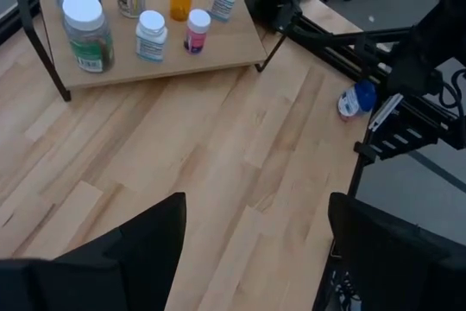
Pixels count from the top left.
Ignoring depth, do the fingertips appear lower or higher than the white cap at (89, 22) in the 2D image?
Lower.

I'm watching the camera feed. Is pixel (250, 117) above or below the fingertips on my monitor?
Above.

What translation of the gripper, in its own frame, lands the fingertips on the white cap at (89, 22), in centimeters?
21.4 cm left, 10.1 cm up and 32.6 cm forward.

